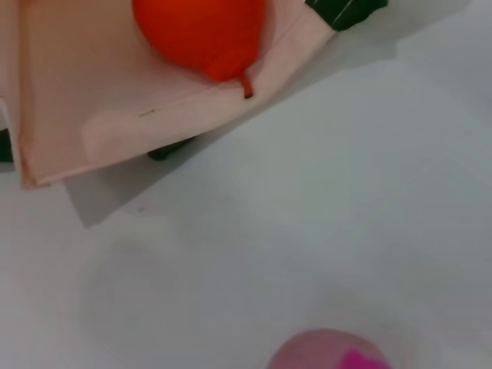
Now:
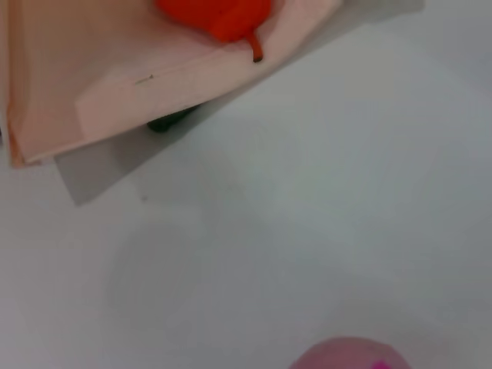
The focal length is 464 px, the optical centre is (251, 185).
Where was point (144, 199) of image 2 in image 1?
[147, 221]
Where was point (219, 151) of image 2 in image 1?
[215, 178]
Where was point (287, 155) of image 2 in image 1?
[276, 181]
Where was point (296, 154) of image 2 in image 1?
[283, 179]
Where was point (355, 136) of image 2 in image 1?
[335, 164]
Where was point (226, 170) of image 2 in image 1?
[221, 194]
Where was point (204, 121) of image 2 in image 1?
[200, 151]
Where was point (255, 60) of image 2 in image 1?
[246, 96]
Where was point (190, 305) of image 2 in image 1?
[190, 316]
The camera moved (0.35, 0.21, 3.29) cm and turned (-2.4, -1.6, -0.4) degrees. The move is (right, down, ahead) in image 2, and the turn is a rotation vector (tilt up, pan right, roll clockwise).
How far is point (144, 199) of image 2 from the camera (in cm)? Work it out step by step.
Match in image 1: (147, 221)
Lens distortion: small
Corrected for the turn = (147, 221) rotated by (2.4, 1.6, 0.4) degrees = (161, 201)
Shift in x = 161 - 144 = 17 px
Pixels from centre = 161 - 251 = -90 px
Depth = (focal length * move right - pixels from centre * move ahead) / shift = (464 * 0.35 - (-90) * 3.29) / 17 = (162.4 - (-296.1)) / 17 = 458.5 / 17 = 27.0 cm
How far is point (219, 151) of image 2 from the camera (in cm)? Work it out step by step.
Match in image 1: (215, 178)
Lens distortion: small
Corrected for the turn = (215, 178) rotated by (2.4, 1.6, 0.4) degrees = (228, 158)
Shift in x = 228 - 219 = 9 px, too small to triangulate
Depth by eye: about 27.8 cm
